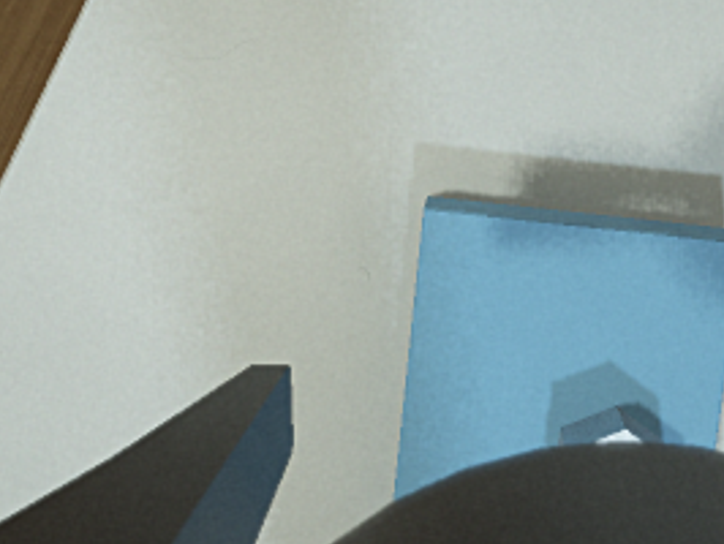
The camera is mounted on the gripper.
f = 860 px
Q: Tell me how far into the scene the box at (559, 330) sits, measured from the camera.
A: 10.4 in
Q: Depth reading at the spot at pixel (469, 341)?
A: 10.6 in
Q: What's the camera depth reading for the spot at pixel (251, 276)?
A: 11.6 in
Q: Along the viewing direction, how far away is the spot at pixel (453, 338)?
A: 10.6 in
